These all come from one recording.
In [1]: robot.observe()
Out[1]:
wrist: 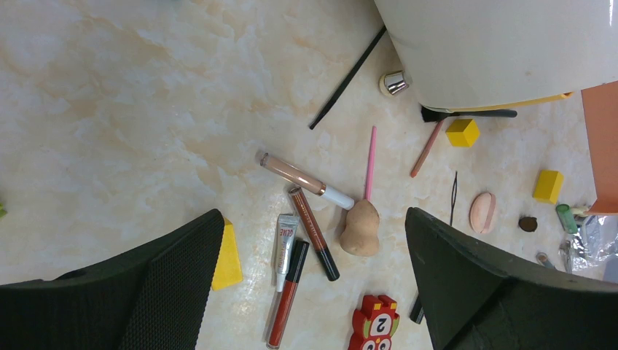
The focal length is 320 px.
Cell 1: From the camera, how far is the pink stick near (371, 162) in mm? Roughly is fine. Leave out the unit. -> 337
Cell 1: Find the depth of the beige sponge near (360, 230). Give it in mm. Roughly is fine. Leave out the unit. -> 305
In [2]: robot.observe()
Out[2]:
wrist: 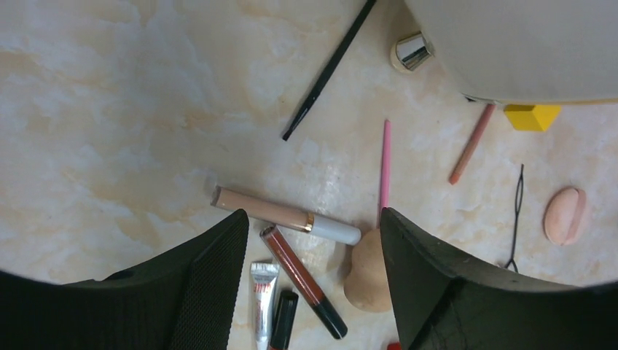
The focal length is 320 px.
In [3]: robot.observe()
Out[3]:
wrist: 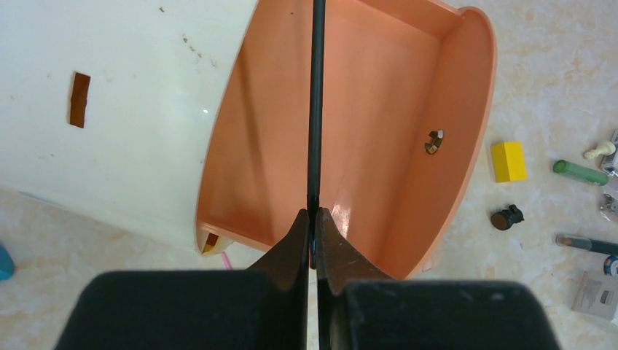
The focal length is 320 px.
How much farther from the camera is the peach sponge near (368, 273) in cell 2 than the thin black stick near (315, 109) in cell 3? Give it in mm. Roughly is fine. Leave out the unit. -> 76
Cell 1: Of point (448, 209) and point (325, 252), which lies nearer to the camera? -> point (325, 252)
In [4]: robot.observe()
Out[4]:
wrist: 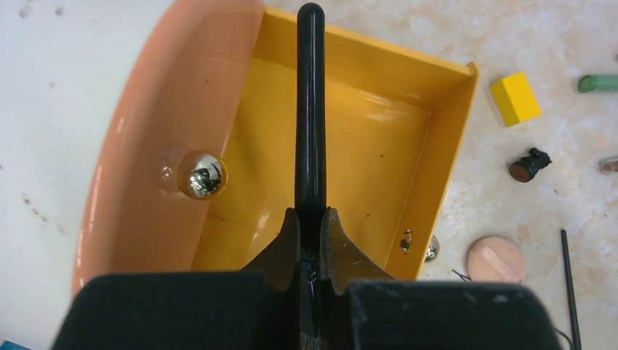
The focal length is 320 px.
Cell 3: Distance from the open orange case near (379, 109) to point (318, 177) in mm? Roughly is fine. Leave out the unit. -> 96
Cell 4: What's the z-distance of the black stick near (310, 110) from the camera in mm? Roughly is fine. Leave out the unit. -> 132
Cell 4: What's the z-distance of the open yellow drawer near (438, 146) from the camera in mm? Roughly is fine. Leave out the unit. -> 213
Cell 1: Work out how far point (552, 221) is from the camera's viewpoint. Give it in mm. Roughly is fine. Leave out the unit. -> 559
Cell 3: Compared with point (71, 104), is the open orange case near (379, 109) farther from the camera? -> yes
